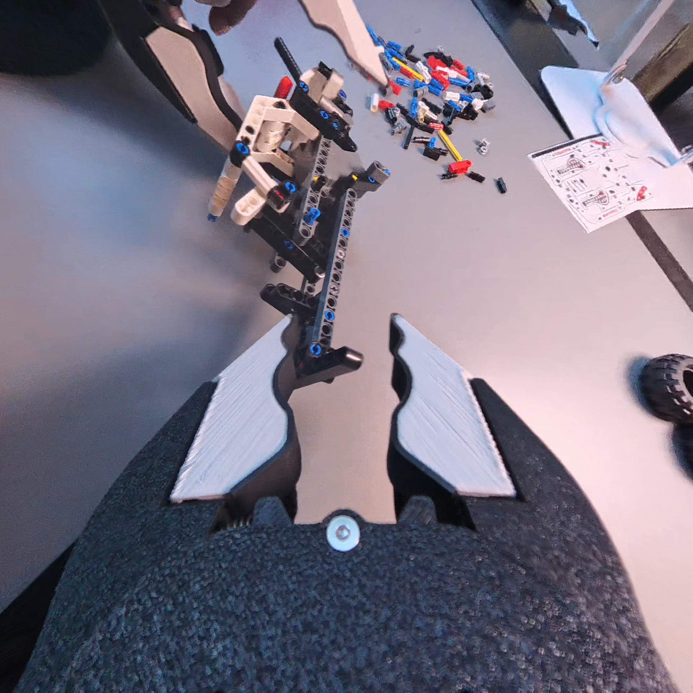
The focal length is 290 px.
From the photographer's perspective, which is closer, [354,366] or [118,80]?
[354,366]

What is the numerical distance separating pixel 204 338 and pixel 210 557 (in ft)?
0.538

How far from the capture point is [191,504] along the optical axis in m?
0.060

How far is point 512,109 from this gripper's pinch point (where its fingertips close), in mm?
374

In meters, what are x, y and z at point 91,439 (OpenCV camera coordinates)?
(-0.142, 0.052, 0.162)

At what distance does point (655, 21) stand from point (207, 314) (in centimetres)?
55.5

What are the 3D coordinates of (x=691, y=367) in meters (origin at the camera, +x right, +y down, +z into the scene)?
(0.283, 0.017, 0.239)

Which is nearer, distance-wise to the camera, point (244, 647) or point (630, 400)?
point (244, 647)

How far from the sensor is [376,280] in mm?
231

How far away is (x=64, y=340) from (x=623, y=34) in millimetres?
3619

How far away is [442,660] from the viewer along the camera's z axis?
0.039m

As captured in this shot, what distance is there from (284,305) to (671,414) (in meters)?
0.317

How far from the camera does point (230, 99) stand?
21.0 centimetres

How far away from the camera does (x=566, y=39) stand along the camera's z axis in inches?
16.43

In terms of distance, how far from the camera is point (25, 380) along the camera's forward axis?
16.4 cm

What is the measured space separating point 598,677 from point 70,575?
0.265ft

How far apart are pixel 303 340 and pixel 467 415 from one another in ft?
0.280

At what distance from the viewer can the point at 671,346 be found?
27.4 centimetres

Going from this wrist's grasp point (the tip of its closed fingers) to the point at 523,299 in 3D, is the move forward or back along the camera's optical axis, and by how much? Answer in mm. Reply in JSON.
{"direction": "forward", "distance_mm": 103}

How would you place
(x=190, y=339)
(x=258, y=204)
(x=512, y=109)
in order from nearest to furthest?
(x=258, y=204), (x=190, y=339), (x=512, y=109)

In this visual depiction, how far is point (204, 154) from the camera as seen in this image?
234 millimetres

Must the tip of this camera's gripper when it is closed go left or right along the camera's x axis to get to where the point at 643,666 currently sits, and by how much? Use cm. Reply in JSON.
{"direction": "right", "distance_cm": 4.2}

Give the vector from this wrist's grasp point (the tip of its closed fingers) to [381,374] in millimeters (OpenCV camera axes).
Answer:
(25, 34, 55)

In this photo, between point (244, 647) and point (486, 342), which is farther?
point (486, 342)

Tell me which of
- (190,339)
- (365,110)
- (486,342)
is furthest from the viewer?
(365,110)

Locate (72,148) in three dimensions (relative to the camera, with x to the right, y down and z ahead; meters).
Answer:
(-0.200, -0.145, 0.212)

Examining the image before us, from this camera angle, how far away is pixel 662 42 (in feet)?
7.040
